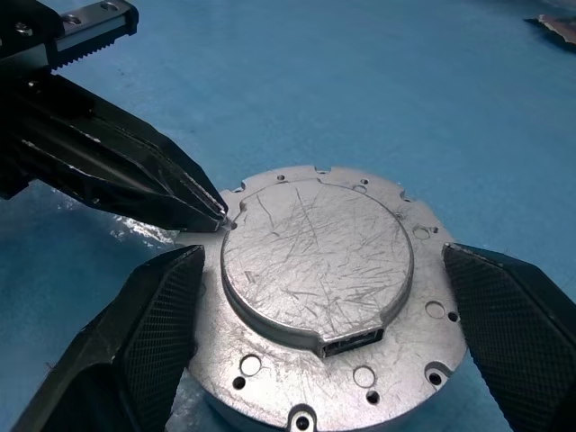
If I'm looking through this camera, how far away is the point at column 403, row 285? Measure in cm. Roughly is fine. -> about 9 cm
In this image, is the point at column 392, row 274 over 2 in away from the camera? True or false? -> true
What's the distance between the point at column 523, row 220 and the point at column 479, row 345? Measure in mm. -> about 162 mm
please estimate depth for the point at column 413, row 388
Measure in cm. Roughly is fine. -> about 8 cm
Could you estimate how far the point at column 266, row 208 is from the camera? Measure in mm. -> about 114 mm
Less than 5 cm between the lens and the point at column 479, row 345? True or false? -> false
